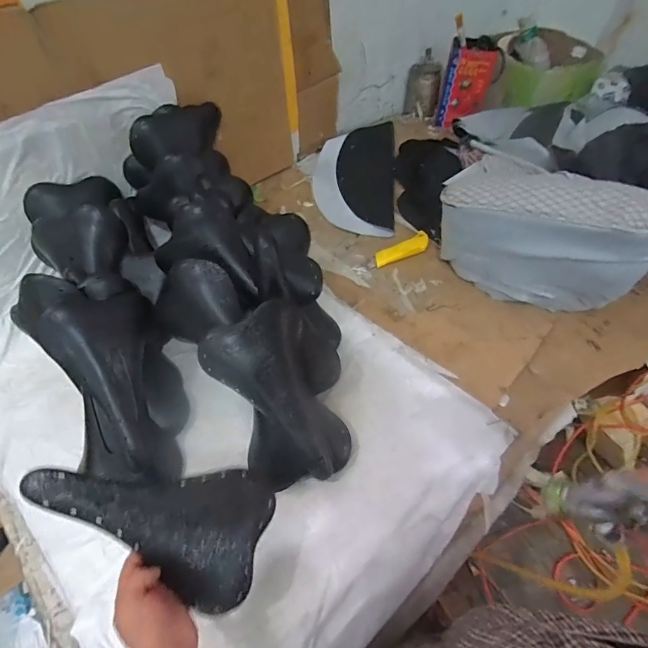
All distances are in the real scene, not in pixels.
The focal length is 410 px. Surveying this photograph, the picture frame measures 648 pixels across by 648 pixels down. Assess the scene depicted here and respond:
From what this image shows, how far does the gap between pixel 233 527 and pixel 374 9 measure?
1114mm

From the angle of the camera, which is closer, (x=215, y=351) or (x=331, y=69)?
(x=215, y=351)

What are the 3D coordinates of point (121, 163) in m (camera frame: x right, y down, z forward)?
(-0.381, -0.301, 0.772)

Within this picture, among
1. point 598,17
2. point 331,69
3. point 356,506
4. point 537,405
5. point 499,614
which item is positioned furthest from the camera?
point 598,17

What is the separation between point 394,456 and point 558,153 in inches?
28.95

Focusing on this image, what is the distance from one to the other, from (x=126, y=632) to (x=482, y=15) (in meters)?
1.553

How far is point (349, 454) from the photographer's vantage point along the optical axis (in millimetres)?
609

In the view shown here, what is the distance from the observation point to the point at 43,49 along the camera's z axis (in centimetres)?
62.0

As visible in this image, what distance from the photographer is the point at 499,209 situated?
2.245ft

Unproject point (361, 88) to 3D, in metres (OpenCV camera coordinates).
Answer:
(0.099, -0.621, 1.082)

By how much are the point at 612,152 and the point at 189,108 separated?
82.6 centimetres

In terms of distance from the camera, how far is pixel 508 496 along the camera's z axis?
623 mm

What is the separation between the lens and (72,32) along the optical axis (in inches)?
24.69

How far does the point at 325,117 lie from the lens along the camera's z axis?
1016 millimetres

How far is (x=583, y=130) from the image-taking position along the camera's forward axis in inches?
36.59

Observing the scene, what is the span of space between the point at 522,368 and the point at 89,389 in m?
0.678

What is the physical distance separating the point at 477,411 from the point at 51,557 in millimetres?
653

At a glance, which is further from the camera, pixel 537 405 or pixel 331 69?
pixel 331 69

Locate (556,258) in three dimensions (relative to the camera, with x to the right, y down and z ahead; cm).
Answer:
(38.5, -10.9, 68.2)

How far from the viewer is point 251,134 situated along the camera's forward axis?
0.876 meters

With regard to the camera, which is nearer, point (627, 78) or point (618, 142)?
point (618, 142)

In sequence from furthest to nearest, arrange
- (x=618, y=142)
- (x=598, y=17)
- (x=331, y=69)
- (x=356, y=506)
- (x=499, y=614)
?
(x=598, y=17) > (x=331, y=69) > (x=618, y=142) > (x=356, y=506) > (x=499, y=614)

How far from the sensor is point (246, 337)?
1.856 feet
